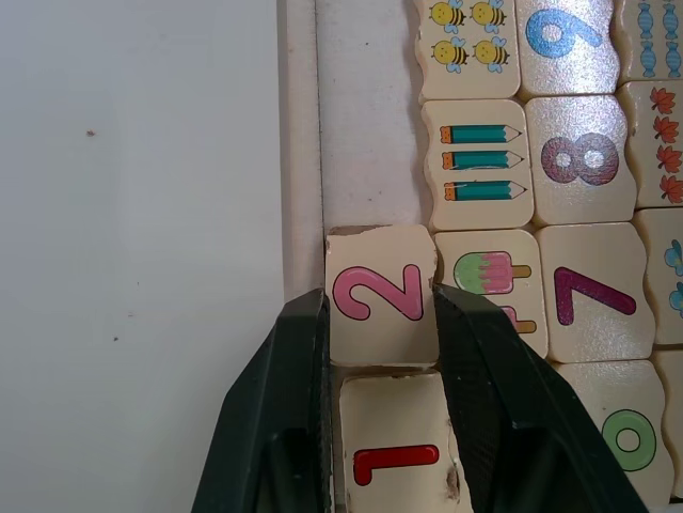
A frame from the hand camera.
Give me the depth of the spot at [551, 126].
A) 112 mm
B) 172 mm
A
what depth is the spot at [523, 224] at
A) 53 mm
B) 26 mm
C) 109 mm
C
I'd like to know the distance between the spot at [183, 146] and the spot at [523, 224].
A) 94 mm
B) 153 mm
A
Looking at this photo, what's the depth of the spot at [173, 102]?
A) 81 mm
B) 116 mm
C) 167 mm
B
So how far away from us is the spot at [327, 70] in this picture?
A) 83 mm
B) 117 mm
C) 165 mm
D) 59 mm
B
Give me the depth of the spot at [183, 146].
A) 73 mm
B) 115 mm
B
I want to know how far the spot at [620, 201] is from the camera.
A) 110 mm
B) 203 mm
A
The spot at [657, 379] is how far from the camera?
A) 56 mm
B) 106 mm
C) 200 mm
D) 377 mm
B
